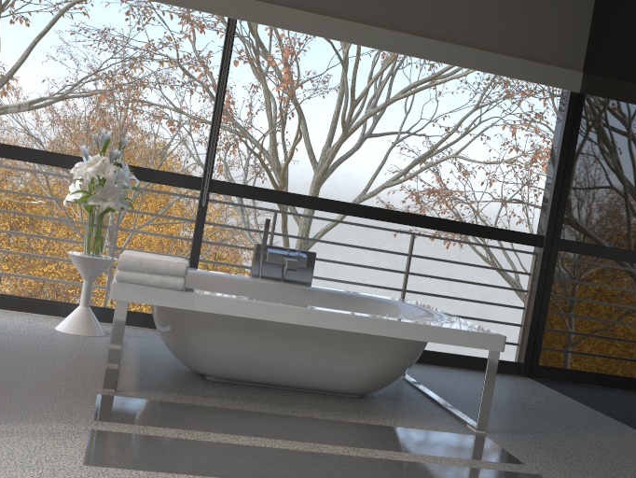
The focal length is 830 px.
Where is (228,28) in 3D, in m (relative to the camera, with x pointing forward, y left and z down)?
(5.65, 0.61, -1.43)

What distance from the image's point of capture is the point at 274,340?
4.17m

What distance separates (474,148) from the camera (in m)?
8.10

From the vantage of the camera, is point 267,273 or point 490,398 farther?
point 267,273

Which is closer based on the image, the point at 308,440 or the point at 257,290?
the point at 308,440

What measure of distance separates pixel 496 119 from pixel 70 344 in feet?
16.6

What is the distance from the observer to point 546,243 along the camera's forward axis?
6.24 meters

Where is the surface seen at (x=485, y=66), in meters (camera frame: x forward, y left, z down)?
(6.03, -1.22, -1.25)

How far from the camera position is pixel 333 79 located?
7.74 metres

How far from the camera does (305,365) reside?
4.27m

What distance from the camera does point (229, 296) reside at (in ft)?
12.8

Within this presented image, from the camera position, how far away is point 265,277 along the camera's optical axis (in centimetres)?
528

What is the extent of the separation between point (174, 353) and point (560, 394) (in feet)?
9.42

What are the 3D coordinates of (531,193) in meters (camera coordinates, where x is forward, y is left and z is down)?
(8.38, -2.16, -0.46)

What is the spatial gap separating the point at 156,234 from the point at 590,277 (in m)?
4.84

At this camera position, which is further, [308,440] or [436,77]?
[436,77]

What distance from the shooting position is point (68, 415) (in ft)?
10.8

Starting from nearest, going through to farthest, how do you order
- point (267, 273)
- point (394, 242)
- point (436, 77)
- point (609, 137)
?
1. point (267, 273)
2. point (609, 137)
3. point (394, 242)
4. point (436, 77)

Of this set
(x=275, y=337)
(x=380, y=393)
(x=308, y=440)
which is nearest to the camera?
(x=308, y=440)

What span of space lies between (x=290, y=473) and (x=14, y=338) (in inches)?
89.7

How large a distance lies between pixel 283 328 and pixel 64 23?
4611 millimetres

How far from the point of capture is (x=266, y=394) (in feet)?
13.9

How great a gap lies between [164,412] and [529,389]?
304 cm
